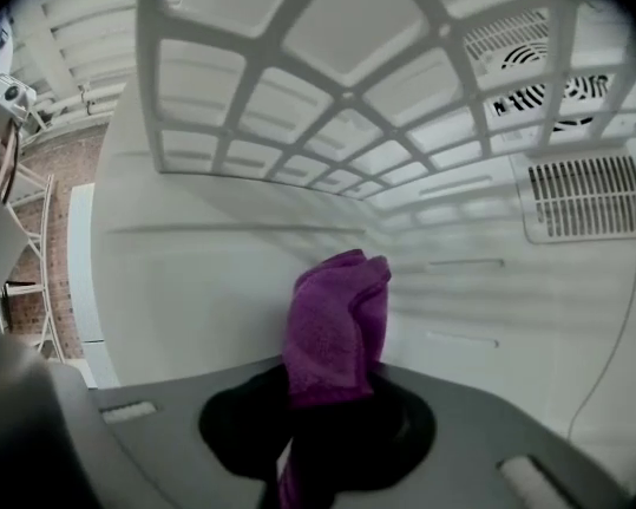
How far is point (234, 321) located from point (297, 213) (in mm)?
75

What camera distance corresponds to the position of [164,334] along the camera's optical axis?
0.208ft

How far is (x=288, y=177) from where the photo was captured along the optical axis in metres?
0.104

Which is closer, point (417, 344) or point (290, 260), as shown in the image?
point (290, 260)

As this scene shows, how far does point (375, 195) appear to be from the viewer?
6.16 inches

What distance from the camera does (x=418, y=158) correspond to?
0.283ft

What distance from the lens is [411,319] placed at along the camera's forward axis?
0.467ft

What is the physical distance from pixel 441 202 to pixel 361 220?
0.067 meters

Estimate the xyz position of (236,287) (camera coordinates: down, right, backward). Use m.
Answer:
(0.017, -0.043, -0.088)

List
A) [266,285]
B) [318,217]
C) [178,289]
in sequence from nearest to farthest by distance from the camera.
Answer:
[178,289]
[266,285]
[318,217]

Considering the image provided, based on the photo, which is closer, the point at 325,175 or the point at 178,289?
the point at 178,289

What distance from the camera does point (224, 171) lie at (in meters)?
0.084

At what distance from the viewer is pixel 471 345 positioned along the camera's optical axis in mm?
101

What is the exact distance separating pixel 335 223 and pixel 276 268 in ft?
0.188

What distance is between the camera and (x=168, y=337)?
6.4 centimetres

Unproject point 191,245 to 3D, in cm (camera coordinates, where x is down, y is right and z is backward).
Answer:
(-0.5, -6.1, -7.6)

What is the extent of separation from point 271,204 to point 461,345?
17.2 cm
